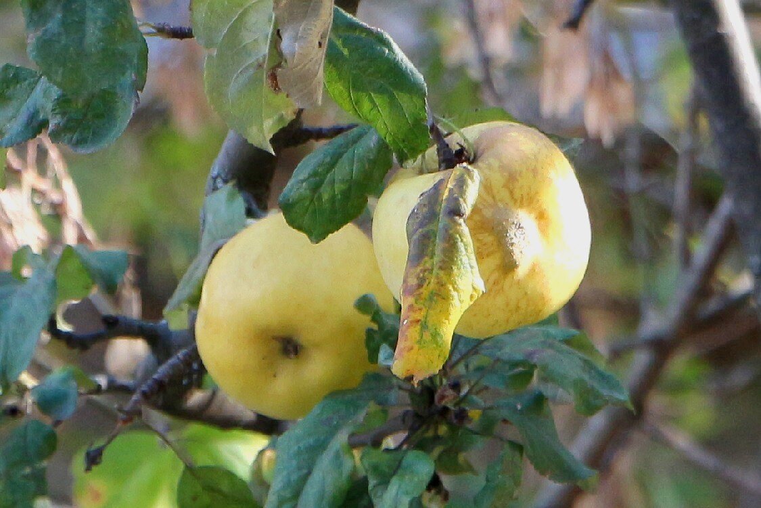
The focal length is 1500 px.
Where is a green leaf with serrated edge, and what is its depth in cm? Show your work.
Position in the image: (437, 274)
Edge pixels: (416, 381), (457, 166)
Size in pixels = √((457 - 416)² + (381 - 166)²) = 219 px
Real size ≈ 6.9 cm
Distance from the camera = focal length × real size / size in pixels = 1500 × 6.9 / 219 = 47.3 cm
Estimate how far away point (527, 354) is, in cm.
59.2
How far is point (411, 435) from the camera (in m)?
0.602
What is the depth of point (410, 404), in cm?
61.0
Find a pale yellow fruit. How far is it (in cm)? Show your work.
Position in the image: (500, 225)
Edge pixels: (403, 169), (582, 277)
Size in pixels = √((582 - 403)² + (277 - 169)²) = 209 px
Real size ≈ 7.3 cm
Distance from the camera = focal length × real size / size in pixels = 1500 × 7.3 / 209 = 52.4 cm
